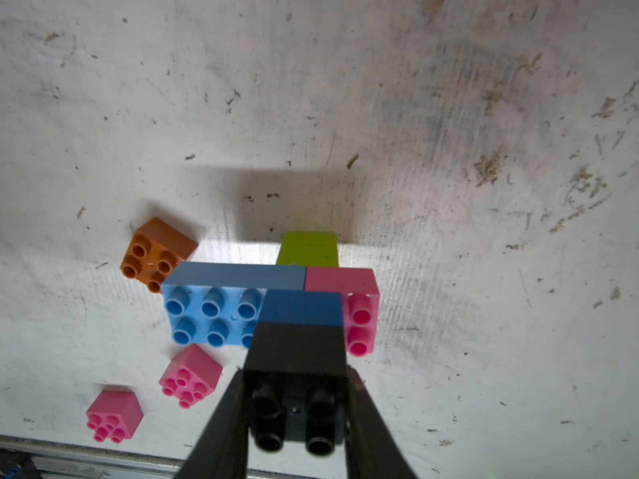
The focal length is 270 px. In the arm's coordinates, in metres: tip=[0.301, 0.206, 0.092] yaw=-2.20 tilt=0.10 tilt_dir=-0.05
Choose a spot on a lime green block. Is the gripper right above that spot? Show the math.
Lime green block: pixel (308, 248)
Going straight down, the gripper lands at: (299, 386)
Offset right in the image ≈ 0.002 m
Offset up in the image ≈ 0.020 m
Image right, in the arm's axes = (cos(yaw), sin(yaw)) = (cos(-2.20), sin(-2.20)) = (-0.589, -0.808)
Image up, in the arm's axes = (-sin(yaw), cos(yaw)) = (0.808, -0.589)
Move = offset right × image right + offset up × image up = 0.002 × (-0.589, -0.808) + 0.020 × (0.808, -0.589) = (0.015, -0.013) m
Goal = tip + move = (0.301, 0.206) + (0.015, -0.013) = (0.316, 0.193) m
Length of the move = √(0.015² + (-0.013)²) = 0.01985 m
Lined up (within 0.02 m)? 0.01985 < 0.02, so yes
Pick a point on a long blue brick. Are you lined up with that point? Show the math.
Long blue brick: pixel (212, 293)
Going straight down, the gripper lands at: (299, 386)
Offset right in the image ≈ -0.039 m
Offset up in the image ≈ 0.016 m
Image right, in the arm's axes = (cos(yaw), sin(yaw)) = (cos(-2.20), sin(-2.20)) = (-0.589, -0.808)
Image up, in the arm's axes = (-sin(yaw), cos(yaw)) = (0.808, -0.589)
Move = offset right × image right + offset up × image up = -0.039 × (-0.589, -0.808) + 0.016 × (0.808, -0.589) = (0.036, 0.022) m
Goal = tip + move = (0.301, 0.206) + (0.036, 0.022) = (0.337, 0.228) m
Length of the move = √(0.036² + 0.022²) = 0.042 m
Lined up (within 0.02 m)? 0.042 ≥ 0.02, so no
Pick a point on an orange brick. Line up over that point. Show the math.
Orange brick: pixel (159, 248)
Going straight down, the gripper lands at: (299, 386)
Offset right in the image ≈ -0.086 m
Offset up in the image ≈ 0.016 m
Image right, in the arm's axes = (cos(yaw), sin(yaw)) = (cos(-2.20), sin(-2.20)) = (-0.589, -0.808)
Image up, in the arm's axes = (-sin(yaw), cos(yaw)) = (0.808, -0.589)
Move = offset right × image right + offset up × image up = -0.086 × (-0.589, -0.808) + 0.016 × (0.808, -0.589) = (0.064, 0.060) m
Goal = tip + move = (0.301, 0.206) + (0.064, 0.060) = (0.365, 0.266) m
Length of the move = √(0.064² + 0.060²) = 0.088 m
Lined up to begin with (within 0.02 m)? 0.088 ≥ 0.02, so no
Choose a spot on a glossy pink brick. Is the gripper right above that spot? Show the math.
Glossy pink brick: pixel (113, 414)
Going straight down, the gripper lands at: (299, 386)
Offset right in the image ≈ -0.155 m
Offset up in the image ≈ -0.127 m
Image right, in the arm's axes = (cos(yaw), sin(yaw)) = (cos(-2.20), sin(-2.20)) = (-0.589, -0.808)
Image up, in the arm's axes = (-sin(yaw), cos(yaw)) = (0.808, -0.589)
Move = offset right × image right + offset up × image up = -0.155 × (-0.589, -0.808) + (-0.127) × (0.808, -0.589) = (-0.011, 0.200) m
Goal = tip + move = (0.301, 0.206) + (-0.011, 0.200) = (0.290, 0.406) m
Length of the move = √((-0.011)² + 0.200²) = 0.200 m
Lined up (within 0.02 m)? 0.200 ≥ 0.02, so no
